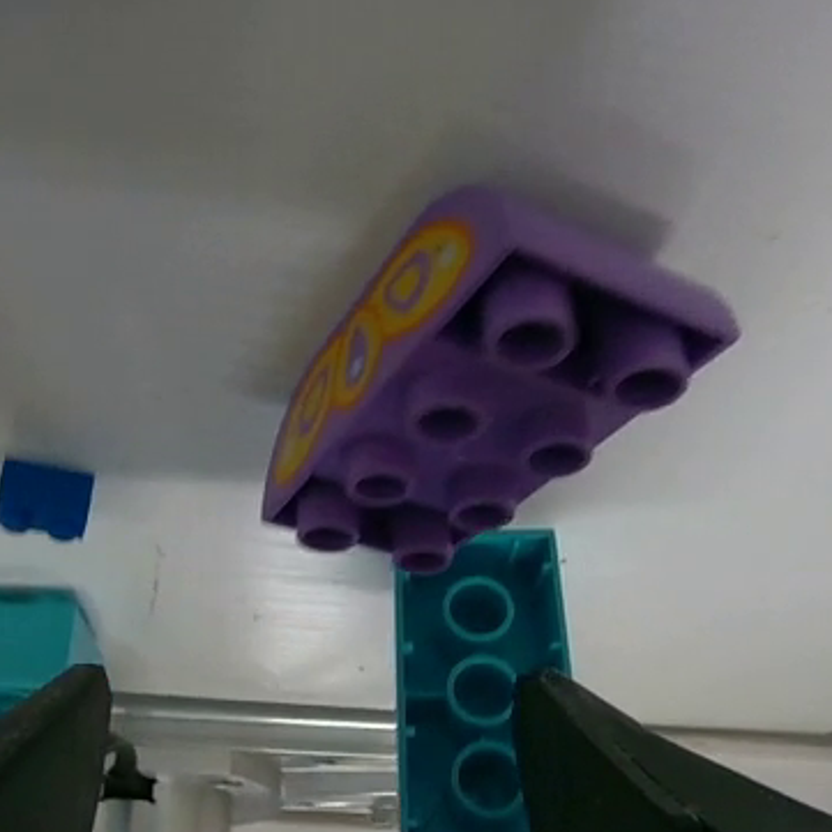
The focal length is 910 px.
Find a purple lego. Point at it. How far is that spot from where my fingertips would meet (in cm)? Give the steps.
Where the fingertips would meet: at (308, 677), depth ~ 14.9 cm
Purple lego: at (510, 337), depth ~ 9.8 cm
Forward = object depth - fingertip depth = 9.8 - 14.9 = -5.1 cm
Right of the fingertips ~ 2.3 cm
Down from the fingertips ~ -4.4 cm
Total distance = sqrt(forward**2 + right**2 + down**2) = sqrt((-5.1)**2 + 2.3**2 + (-4.4)**2) = 7.1 cm
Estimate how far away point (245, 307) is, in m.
0.122
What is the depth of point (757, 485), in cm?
15.9
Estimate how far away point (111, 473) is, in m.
0.159
